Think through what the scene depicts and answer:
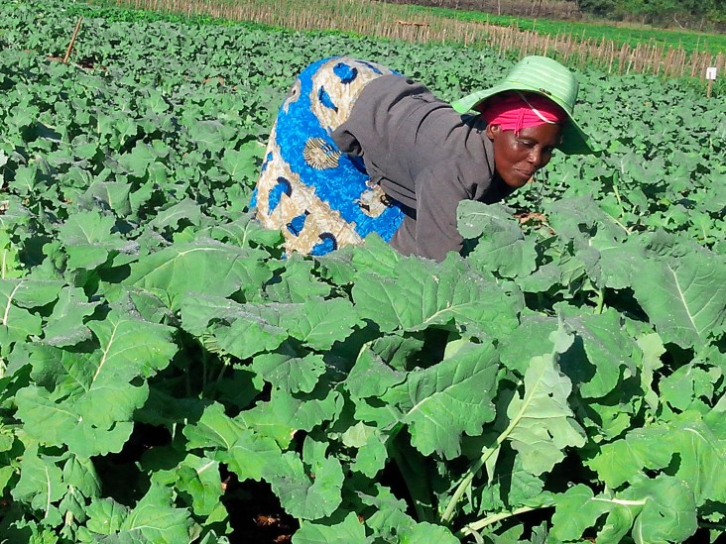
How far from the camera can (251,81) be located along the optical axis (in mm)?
13648

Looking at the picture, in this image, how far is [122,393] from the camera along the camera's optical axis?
184cm

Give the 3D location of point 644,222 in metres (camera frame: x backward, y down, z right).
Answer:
(-5.67, -0.33, 1.87)

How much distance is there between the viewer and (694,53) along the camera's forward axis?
24469 millimetres

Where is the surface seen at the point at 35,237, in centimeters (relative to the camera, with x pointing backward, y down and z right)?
(-279, -11, -107)

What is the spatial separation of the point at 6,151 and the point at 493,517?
3953 millimetres

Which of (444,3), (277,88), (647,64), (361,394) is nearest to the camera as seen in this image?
(361,394)

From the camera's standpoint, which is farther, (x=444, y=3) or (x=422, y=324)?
(x=444, y=3)

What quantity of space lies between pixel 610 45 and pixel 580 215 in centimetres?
2633

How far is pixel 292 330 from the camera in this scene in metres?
1.96

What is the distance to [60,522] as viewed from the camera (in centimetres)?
199

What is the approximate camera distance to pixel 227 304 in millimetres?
2016

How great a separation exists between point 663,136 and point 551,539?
8.51m

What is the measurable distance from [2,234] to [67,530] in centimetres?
112

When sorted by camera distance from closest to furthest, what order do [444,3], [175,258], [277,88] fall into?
1. [175,258]
2. [277,88]
3. [444,3]

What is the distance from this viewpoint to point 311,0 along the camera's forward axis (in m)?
38.6

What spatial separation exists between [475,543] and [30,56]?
1058 centimetres

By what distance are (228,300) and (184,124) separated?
5.10 m

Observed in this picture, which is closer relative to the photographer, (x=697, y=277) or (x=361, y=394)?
(x=361, y=394)

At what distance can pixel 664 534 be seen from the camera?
190 cm

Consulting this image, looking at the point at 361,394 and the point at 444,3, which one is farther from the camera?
the point at 444,3

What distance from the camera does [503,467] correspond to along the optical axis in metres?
2.16

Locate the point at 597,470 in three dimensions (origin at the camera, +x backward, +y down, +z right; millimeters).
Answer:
(-2082, 484, 572)
